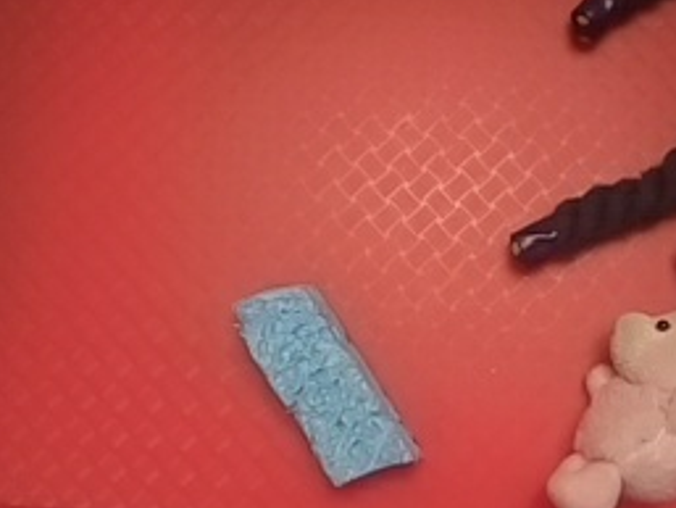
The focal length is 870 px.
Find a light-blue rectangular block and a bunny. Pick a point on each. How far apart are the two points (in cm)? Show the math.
Light-blue rectangular block: pixel (324, 382), depth ≈ 26.8 cm
Bunny: pixel (674, 382), depth ≈ 25.8 cm
Gap across the image ≈ 10.5 cm
Depth gap = 26.8 - 25.8 = 1.0 cm
Distance = √(gap across the image² + depth gap²) = √(10.5² + 1.0²) = 10.5 cm
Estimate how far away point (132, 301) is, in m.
0.290
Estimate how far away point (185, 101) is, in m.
0.297
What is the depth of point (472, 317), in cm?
29.1
